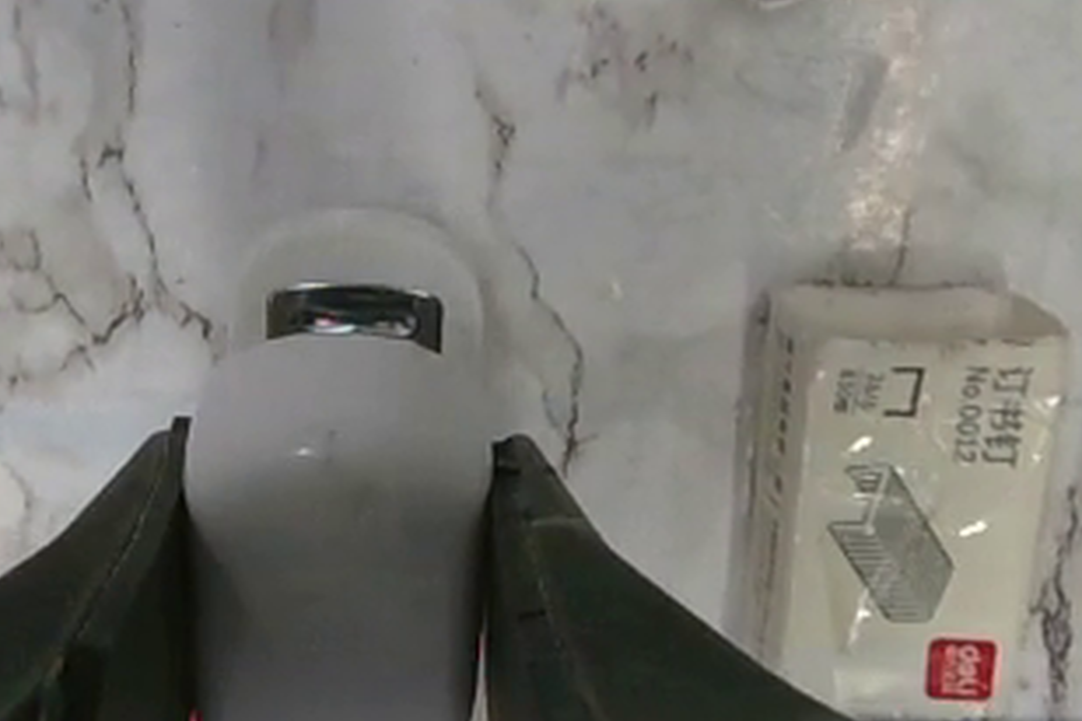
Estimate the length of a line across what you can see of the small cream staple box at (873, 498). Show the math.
Physical size ≈ 3.4 cm
Edge pixels: (758, 489), (1040, 512)
Size in the image = √((1040 − 758)² + (512 − 489)²) = 283 px
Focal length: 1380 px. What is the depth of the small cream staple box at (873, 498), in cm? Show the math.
Depth = focal length × physical size ÷ size in the image = 1380 × 3.4 ÷ 283 = 16.6 cm
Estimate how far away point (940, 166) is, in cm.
16.9
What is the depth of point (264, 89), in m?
0.171
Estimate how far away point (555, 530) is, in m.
0.120
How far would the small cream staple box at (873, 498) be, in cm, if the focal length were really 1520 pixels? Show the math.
Depth = focal length × physical size ÷ size in the image = 1520 × 3.4 ÷ 283 = 18.3 cm
